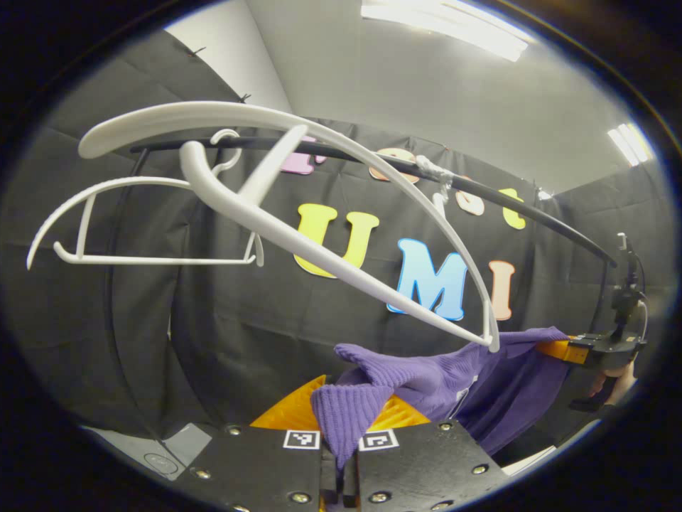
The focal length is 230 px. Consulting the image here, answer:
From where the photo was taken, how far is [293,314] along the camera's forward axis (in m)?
0.817

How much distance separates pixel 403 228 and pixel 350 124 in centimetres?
73.8

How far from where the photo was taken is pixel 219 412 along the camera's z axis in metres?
0.716

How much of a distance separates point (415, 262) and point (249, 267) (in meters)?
0.681

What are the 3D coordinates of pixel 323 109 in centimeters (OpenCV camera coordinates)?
(-18.1, -193.3, 212.6)

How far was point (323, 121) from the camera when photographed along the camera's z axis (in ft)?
3.464

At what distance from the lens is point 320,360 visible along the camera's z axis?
77.8 centimetres

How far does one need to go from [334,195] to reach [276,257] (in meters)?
0.396

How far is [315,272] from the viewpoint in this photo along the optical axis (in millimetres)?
861

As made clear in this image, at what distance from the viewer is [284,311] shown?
0.818 m

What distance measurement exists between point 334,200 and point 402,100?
187.6cm

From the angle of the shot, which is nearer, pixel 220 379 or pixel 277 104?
pixel 220 379

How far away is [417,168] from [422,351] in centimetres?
81.4

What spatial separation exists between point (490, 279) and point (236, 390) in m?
1.291

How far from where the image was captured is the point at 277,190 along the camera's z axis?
959 millimetres

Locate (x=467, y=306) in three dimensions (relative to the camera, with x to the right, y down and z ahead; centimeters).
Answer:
(56.8, 25.0, 87.9)

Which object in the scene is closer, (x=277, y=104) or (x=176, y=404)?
(x=176, y=404)

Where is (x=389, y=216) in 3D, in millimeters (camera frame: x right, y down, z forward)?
(216, -198, 972)

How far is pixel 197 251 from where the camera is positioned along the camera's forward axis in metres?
0.835

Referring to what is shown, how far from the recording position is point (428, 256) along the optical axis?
0.929 metres

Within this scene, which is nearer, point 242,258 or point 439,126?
point 242,258
